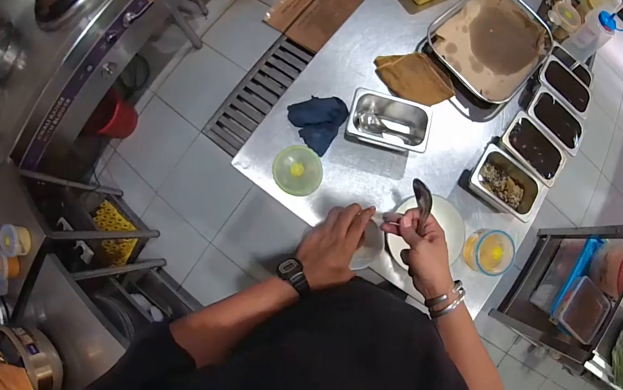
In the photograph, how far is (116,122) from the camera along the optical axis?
1.390 metres

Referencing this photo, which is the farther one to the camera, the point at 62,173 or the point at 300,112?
the point at 62,173

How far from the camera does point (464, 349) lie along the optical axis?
1.326ft

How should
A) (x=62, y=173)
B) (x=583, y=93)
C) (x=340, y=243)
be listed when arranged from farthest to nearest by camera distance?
1. (x=62, y=173)
2. (x=583, y=93)
3. (x=340, y=243)

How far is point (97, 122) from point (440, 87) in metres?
1.369

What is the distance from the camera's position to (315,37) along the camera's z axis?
156.6 centimetres

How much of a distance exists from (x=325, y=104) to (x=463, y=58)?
38.5 cm

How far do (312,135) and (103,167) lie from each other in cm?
134.7

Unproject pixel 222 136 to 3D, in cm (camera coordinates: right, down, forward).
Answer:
(-42.5, -27.3, 155.0)

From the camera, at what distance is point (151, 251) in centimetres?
150.3

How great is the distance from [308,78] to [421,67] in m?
0.277

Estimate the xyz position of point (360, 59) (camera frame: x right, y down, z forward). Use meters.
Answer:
(0.120, -0.332, 0.771)

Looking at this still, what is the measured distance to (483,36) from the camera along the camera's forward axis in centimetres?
74.4

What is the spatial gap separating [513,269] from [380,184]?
110.3 cm

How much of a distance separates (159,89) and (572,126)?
5.774 ft

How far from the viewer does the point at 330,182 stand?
748 millimetres

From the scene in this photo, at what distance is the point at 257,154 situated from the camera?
77.4cm

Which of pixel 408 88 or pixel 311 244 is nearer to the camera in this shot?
pixel 311 244

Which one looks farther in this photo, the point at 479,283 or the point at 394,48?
the point at 394,48

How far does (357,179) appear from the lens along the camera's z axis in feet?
2.439

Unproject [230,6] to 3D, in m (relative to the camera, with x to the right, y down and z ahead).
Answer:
(-0.457, -1.015, 1.582)

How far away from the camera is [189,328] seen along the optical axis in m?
0.431

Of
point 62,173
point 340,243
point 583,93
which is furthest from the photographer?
point 62,173
